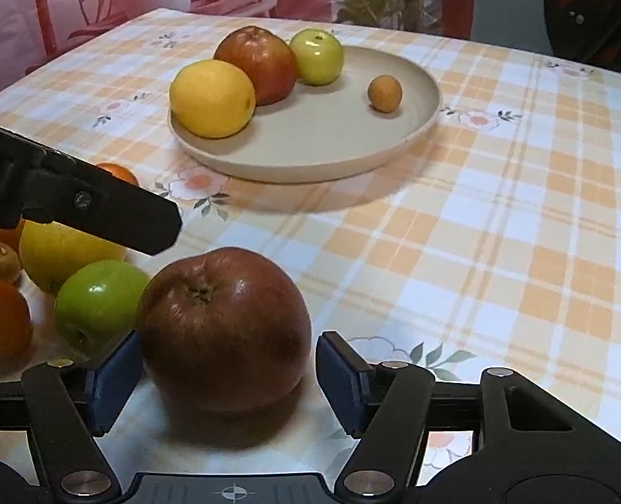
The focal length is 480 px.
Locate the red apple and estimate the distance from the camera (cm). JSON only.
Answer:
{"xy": [225, 327], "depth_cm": 12.7}

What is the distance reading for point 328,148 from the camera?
314mm

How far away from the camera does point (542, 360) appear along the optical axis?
7.44 inches

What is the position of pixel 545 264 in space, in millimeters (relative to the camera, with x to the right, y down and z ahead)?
(123, 8, 229)

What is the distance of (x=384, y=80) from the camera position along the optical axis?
1.096ft

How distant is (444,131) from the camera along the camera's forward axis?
1.073 feet

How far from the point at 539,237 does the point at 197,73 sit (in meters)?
0.240

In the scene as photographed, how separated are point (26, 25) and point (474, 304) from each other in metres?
0.781

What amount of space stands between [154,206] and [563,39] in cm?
151.5

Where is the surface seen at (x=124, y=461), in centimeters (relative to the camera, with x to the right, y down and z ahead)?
(-7.1, 8.6, 17.0)

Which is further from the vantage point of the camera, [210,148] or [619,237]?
[210,148]

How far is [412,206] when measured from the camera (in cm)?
27.1

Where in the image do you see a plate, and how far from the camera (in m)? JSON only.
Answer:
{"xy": [380, 160], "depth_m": 0.276}

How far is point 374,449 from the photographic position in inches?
2.71

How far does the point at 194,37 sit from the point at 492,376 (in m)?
0.555

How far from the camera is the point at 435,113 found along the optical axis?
0.291 meters

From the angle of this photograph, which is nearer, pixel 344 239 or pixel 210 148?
pixel 344 239

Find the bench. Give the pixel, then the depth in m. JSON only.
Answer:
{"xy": [541, 231], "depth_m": 0.246}

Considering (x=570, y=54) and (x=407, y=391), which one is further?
(x=570, y=54)

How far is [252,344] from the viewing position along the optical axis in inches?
5.08
